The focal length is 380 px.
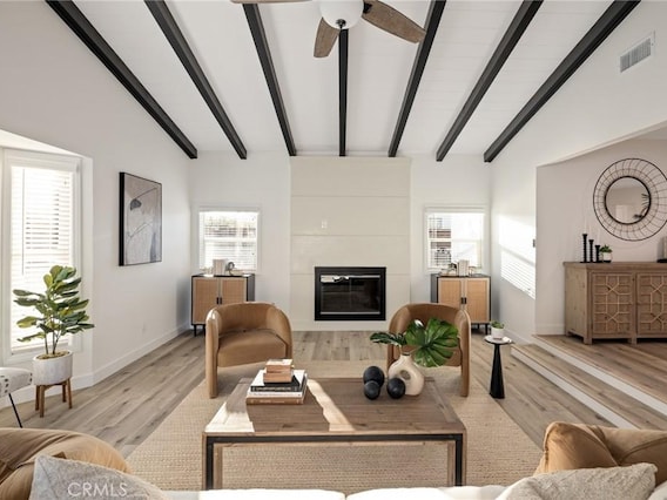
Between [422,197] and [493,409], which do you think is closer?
[493,409]

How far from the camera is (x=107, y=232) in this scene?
4038 mm

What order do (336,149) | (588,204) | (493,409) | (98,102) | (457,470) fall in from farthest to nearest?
(336,149) > (588,204) > (98,102) > (493,409) > (457,470)

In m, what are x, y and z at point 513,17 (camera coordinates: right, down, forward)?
(1.59, -2.05, 3.31)

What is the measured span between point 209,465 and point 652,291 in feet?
15.9

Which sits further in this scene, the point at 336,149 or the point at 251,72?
the point at 336,149

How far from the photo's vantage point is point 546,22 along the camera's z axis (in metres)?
3.37

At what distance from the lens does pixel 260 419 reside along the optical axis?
2.06 metres

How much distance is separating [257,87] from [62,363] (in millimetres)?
3330

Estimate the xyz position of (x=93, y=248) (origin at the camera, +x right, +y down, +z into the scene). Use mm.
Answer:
(-2334, -18, 3841)

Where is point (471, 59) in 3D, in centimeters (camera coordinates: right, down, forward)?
(142, -196, 388)

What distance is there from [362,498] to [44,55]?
12.8ft

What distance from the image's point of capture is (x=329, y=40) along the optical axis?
2927 mm

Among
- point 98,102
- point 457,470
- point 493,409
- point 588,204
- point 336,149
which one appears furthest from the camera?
point 336,149

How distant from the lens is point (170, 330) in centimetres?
550

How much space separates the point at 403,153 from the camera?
6096 mm

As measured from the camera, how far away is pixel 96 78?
12.4ft

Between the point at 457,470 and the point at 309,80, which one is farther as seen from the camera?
the point at 309,80

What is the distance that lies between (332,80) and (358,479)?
12.6 feet

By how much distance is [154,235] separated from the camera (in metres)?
4.95

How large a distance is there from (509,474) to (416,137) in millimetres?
4524

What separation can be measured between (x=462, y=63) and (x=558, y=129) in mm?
1336

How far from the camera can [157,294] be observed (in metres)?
5.14
